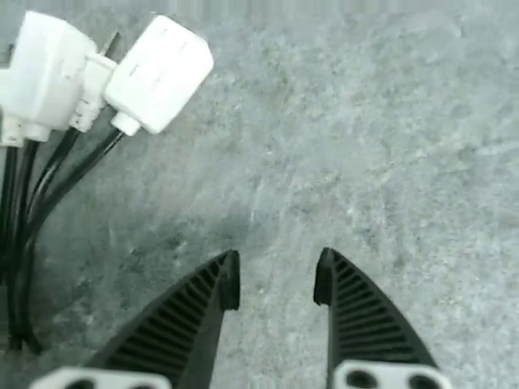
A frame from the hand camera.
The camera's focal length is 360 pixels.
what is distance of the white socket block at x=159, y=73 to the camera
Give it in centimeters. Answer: 16.5
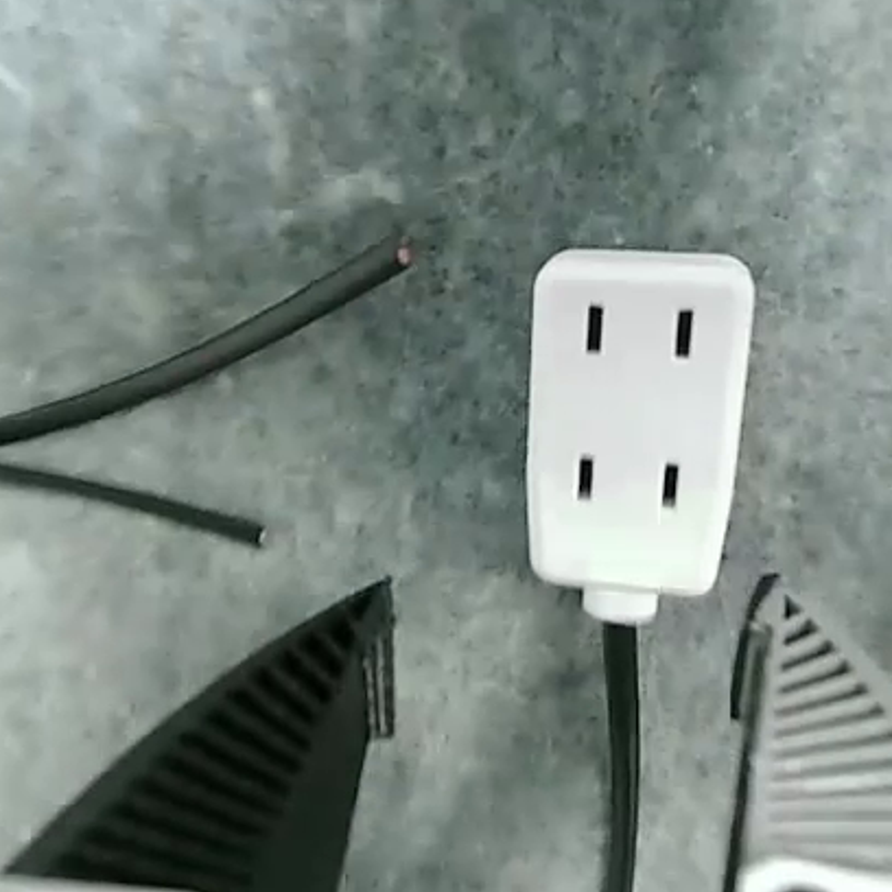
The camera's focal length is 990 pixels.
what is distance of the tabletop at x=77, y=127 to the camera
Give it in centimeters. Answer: 16.7
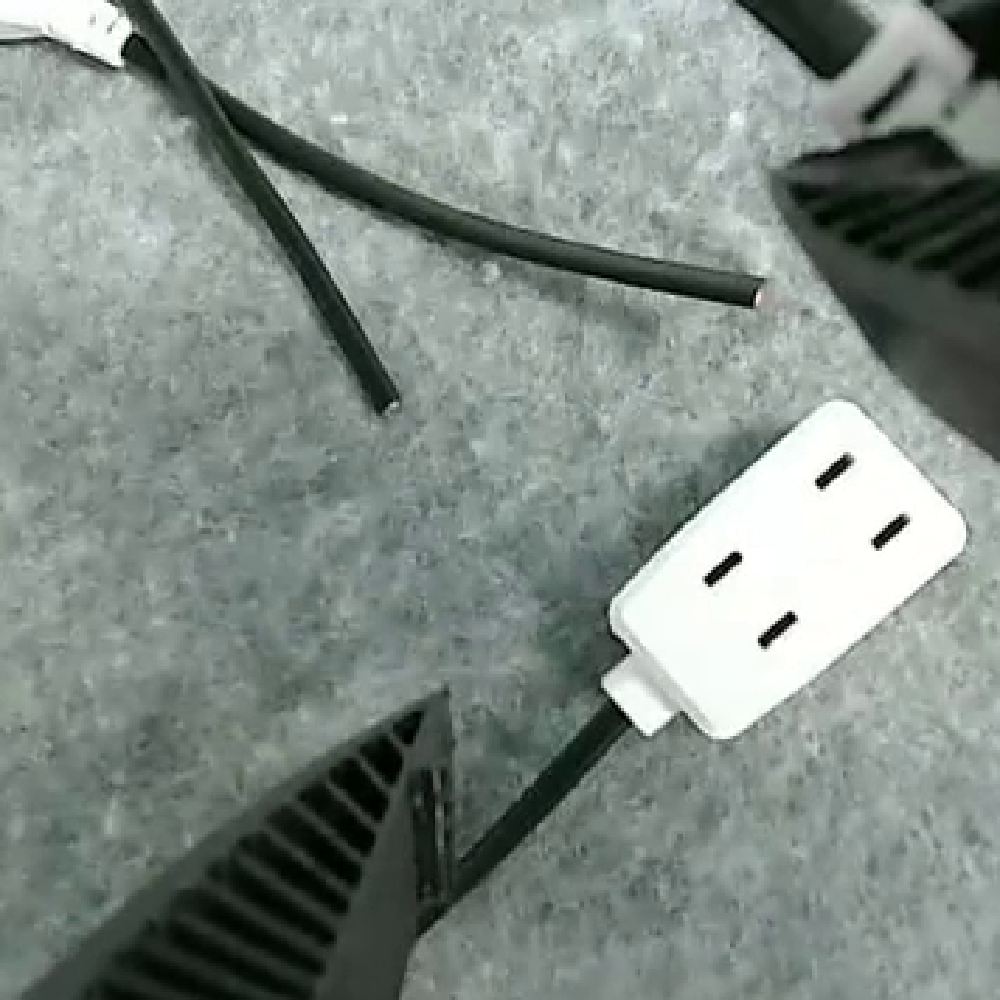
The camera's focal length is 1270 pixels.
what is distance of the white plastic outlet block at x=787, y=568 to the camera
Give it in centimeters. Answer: 18.4
